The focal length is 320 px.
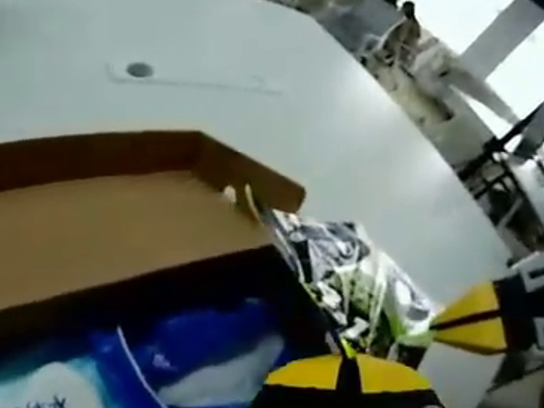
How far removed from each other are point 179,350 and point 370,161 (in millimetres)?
449

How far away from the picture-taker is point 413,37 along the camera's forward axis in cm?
306.5

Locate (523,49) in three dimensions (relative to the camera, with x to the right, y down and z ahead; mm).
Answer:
(3266, -2205, 2891)

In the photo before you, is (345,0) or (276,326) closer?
(276,326)

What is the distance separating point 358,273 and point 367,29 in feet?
9.561

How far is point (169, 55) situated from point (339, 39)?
8.456 feet

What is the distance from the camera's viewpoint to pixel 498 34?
3.124 meters

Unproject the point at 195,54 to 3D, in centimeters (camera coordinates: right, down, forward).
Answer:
(-14.4, -25.4, 49.5)

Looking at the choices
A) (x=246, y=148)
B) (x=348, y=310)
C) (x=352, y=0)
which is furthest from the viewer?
(x=352, y=0)

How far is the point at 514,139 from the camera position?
2.603 ft

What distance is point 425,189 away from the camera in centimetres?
56.5

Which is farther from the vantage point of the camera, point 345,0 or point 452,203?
point 345,0

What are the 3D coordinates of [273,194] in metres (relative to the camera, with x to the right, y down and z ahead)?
(0.001, -0.007, 0.231)

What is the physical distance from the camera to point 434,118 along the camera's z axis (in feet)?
11.384

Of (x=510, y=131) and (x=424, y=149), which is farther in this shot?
(x=510, y=131)

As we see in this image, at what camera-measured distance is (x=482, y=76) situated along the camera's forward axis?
11.336 feet

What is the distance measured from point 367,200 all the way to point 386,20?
270.9 centimetres

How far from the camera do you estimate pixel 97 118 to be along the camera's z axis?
320 mm

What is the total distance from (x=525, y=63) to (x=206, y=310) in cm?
476.8

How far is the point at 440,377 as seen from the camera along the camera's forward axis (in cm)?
29.2

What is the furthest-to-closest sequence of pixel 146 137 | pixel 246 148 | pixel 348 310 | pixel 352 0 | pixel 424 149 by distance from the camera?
pixel 352 0, pixel 424 149, pixel 246 148, pixel 146 137, pixel 348 310

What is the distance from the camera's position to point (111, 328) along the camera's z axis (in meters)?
0.159

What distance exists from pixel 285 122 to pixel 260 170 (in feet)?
0.852
